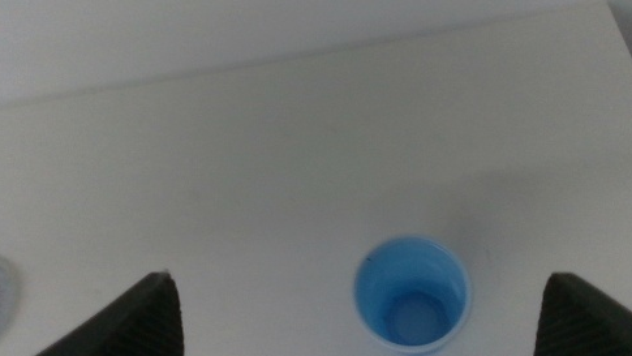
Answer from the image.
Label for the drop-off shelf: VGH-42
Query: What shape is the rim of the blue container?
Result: The rim is round.
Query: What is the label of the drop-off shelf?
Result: VGH-42
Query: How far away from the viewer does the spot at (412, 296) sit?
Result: 16.7 in
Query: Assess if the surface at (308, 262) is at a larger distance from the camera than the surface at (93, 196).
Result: no
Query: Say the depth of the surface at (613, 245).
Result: 16.5 in
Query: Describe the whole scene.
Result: A blue, open-topped container sits on a plain, pale grey surface in dim light. Two dark gripper fingers reach in from the bottom of the view, and part of a pale, rounded object shows at the left edge. Most of the surface is empty.
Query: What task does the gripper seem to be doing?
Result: It may be getting ready to pick up the object between its fingers, though a single photo can't confirm that.
